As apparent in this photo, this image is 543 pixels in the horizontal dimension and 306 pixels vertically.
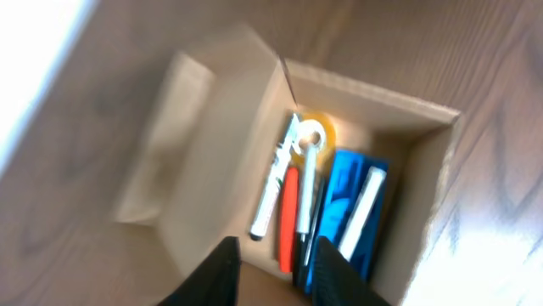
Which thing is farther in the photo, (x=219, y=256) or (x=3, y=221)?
(x=3, y=221)

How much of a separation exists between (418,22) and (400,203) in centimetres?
20.2

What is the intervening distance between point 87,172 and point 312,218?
11.14 inches

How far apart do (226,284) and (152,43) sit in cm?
35.8

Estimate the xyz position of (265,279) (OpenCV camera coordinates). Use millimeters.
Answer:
(-8, 125, 274)

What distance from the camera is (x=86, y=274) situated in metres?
0.323

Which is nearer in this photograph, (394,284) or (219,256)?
(219,256)

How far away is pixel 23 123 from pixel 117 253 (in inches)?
8.92

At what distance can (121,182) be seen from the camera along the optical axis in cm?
33.2

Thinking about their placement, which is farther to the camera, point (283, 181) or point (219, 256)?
point (283, 181)

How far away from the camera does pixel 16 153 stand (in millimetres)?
363

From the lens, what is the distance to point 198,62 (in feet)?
1.010

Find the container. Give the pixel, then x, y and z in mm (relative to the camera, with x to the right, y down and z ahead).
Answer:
(424,170), at (121, 13, 220)

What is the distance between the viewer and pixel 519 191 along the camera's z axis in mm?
263

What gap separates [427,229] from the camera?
18.2 cm

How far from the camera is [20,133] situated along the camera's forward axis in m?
0.367

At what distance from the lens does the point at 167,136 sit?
30.3 centimetres

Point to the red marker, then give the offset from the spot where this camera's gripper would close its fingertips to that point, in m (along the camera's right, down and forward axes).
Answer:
(288, 216), offset (0.016, 0.028, 0.177)

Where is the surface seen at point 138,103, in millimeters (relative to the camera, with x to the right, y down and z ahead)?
(-169, -63, 343)
